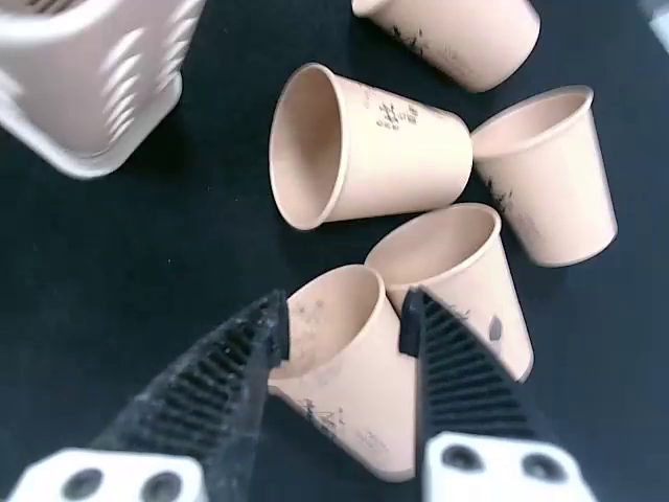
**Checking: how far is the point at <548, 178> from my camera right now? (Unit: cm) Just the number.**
25.3

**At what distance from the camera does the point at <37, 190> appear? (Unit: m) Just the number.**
0.215

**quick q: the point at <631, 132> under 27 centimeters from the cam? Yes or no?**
no

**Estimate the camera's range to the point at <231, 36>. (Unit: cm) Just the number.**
25.3

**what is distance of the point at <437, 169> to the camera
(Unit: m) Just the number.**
0.235

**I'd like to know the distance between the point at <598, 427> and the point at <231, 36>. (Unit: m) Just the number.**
0.360

